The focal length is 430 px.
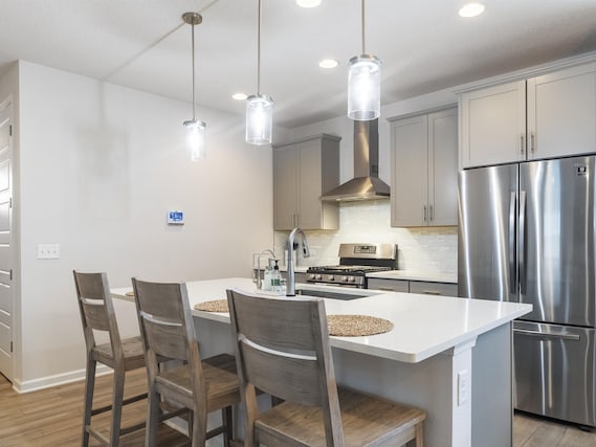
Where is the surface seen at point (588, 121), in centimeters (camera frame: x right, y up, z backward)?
(196, 69, -288)

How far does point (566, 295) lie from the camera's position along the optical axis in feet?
8.94

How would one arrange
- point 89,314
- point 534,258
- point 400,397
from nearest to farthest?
1. point 400,397
2. point 89,314
3. point 534,258

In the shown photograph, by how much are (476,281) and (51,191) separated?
340cm

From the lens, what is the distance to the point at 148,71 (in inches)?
145

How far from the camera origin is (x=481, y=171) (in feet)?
10.2

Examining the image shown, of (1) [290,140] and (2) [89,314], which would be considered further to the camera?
(1) [290,140]

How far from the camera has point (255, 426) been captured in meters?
1.41

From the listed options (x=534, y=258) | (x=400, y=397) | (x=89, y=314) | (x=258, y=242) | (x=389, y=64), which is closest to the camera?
(x=400, y=397)

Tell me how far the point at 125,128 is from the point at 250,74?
1.29 meters

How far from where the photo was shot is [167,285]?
1.68 meters

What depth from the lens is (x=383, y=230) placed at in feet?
15.4

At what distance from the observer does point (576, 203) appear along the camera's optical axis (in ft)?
8.81

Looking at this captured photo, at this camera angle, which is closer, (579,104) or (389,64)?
(579,104)

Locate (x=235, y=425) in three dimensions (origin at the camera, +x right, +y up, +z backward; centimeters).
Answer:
(-32, -102, -221)

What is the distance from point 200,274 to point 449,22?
3.26 meters

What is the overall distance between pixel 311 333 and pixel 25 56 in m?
3.43

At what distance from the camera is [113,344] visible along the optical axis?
2.17 m

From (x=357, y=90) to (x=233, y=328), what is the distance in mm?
1146

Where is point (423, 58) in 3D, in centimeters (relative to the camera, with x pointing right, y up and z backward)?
(98, 129, -335)

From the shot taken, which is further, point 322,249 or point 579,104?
point 322,249

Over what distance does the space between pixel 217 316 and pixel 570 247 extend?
226 cm

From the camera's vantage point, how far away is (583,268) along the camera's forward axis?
2.66 m
